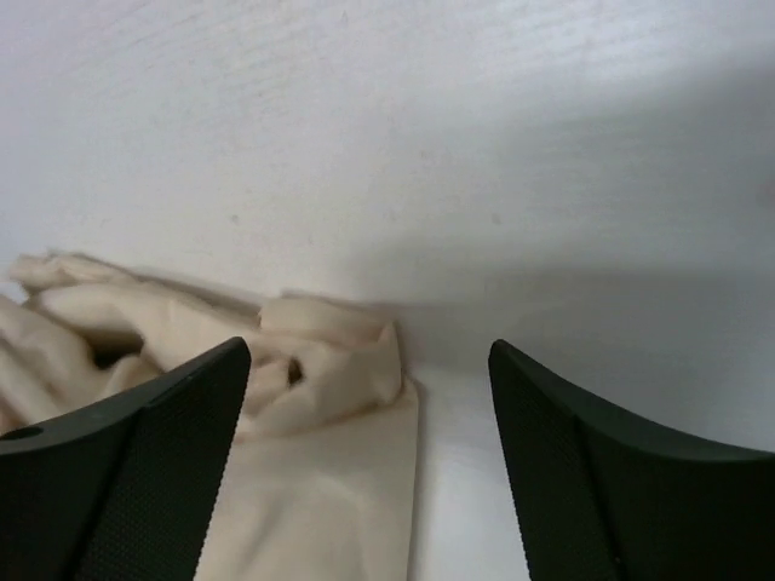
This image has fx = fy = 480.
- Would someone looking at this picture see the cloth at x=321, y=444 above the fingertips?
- no
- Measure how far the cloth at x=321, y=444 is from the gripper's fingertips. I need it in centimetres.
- about 5.3 cm
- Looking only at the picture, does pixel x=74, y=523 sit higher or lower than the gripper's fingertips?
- lower
